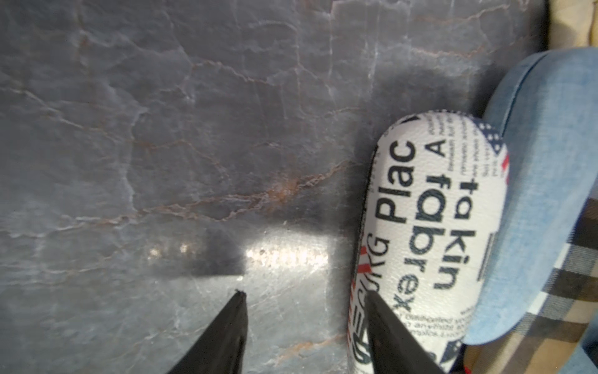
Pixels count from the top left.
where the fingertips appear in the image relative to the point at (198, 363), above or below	above
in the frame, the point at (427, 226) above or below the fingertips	above
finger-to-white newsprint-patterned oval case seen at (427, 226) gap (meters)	0.06
